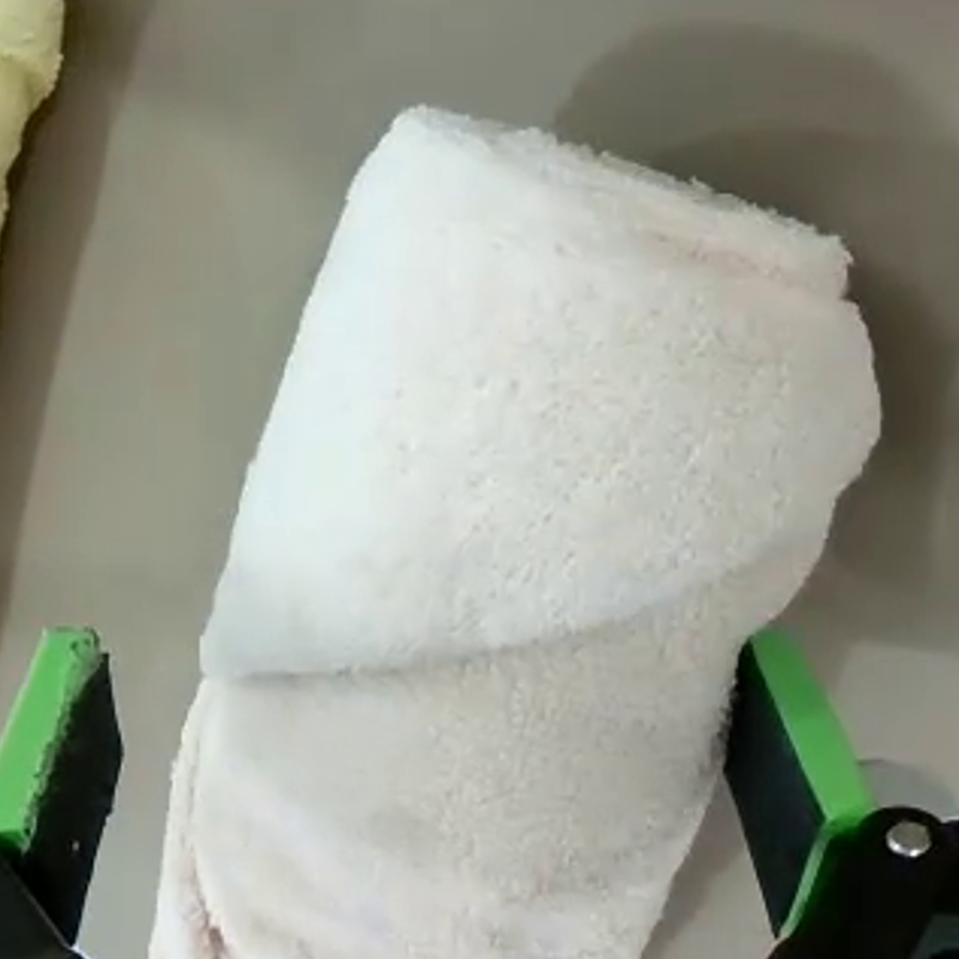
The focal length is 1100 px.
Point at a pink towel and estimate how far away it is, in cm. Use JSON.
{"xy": [530, 497], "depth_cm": 11.4}
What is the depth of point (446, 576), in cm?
11.7
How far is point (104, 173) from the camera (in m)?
0.229
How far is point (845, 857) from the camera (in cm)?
9.8
